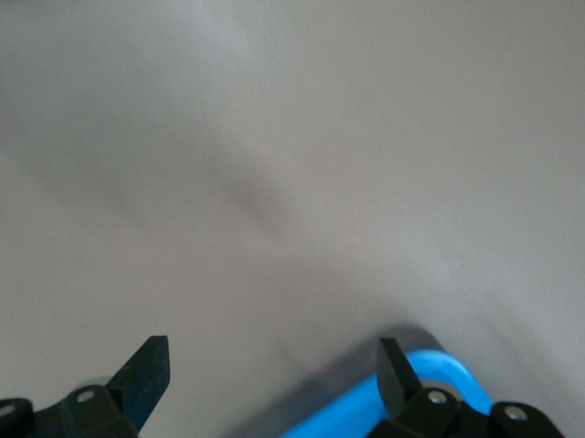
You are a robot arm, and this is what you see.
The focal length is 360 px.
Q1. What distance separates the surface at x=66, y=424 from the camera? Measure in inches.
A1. 4 in or so.

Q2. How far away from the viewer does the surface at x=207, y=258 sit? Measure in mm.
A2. About 283 mm from the camera.

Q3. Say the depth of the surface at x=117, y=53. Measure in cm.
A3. I'd estimate 26 cm.

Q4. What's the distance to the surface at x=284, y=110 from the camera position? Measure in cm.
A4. It's about 26 cm away.

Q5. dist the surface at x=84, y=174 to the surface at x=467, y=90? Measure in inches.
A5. Roughly 12 in in a straight line.

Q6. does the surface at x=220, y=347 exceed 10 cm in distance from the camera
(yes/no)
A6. Yes.

